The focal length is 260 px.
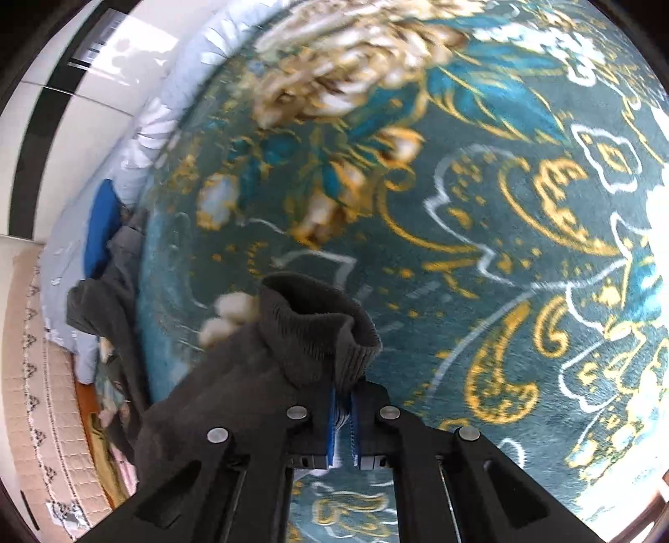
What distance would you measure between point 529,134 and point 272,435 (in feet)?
0.598

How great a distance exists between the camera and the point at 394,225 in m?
0.130

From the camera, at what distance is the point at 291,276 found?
0.150 meters

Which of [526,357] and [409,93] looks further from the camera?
[409,93]

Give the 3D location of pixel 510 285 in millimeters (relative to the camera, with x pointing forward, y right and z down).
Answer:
(98, 78, -3)

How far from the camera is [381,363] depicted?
12.7cm

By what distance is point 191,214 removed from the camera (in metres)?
0.260

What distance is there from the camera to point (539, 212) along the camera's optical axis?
0.091 metres

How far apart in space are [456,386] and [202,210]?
0.283 metres

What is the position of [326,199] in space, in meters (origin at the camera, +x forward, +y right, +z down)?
(0.156, -0.007, -0.059)

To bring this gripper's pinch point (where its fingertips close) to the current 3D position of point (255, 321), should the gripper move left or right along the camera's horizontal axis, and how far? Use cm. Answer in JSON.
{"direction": "left", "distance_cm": 5.8}

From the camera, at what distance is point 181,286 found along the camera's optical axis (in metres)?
0.255

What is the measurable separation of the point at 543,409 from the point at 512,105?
169 millimetres

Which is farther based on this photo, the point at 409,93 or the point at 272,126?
the point at 272,126

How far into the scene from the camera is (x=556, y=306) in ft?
0.281

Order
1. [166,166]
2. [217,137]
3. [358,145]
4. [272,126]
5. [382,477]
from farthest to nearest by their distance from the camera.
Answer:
1. [166,166]
2. [217,137]
3. [272,126]
4. [358,145]
5. [382,477]

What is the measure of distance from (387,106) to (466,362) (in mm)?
165

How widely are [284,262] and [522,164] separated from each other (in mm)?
157

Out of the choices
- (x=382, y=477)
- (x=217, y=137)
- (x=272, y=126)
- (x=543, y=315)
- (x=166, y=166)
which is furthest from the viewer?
(x=166, y=166)

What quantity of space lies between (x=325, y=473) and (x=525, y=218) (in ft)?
0.612

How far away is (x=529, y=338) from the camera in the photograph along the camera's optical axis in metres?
0.091

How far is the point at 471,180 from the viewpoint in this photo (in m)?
0.110

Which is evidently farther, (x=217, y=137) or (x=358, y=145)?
(x=217, y=137)

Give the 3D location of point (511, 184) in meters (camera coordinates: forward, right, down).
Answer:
(0.098, 0.087, -0.054)

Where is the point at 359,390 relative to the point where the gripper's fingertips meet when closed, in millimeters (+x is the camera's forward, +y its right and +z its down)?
(-33, 8, 2)

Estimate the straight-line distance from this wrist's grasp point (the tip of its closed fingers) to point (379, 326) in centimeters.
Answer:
2.8

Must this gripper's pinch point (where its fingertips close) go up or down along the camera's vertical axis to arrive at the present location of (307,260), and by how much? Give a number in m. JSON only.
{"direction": "up", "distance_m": 0.056}
